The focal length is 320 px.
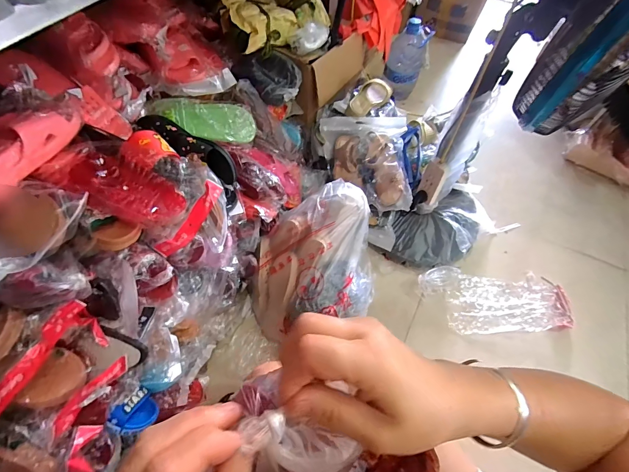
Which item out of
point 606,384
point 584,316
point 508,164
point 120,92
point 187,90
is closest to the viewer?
point 120,92

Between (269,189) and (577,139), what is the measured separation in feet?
4.203

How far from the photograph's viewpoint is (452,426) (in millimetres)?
191

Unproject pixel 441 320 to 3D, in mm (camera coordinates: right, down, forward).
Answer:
(377, 251, 949)

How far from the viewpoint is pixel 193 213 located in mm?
613

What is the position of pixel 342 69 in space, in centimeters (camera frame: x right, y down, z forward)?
(9.2, -54.4, 104.3)

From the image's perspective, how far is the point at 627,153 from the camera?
47.87 inches

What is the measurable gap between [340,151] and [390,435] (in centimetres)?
91.9

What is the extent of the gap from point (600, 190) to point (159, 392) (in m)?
1.612

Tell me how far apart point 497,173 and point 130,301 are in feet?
4.419

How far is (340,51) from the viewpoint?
987 millimetres

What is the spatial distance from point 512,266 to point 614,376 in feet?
1.276

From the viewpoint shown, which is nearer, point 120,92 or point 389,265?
point 120,92

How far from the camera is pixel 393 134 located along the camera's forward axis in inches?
40.97

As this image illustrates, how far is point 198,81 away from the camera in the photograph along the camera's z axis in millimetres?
819

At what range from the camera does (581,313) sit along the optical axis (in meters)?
1.143

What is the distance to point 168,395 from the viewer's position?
2.449ft

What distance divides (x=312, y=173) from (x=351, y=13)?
1.782ft

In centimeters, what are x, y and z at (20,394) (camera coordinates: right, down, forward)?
(-42.9, 23.1, 46.6)

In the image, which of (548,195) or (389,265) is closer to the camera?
(389,265)

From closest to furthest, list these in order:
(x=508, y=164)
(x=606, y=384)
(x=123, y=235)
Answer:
(x=123, y=235)
(x=606, y=384)
(x=508, y=164)

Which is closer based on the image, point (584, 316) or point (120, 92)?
point (120, 92)

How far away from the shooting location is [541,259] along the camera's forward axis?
1.211 metres
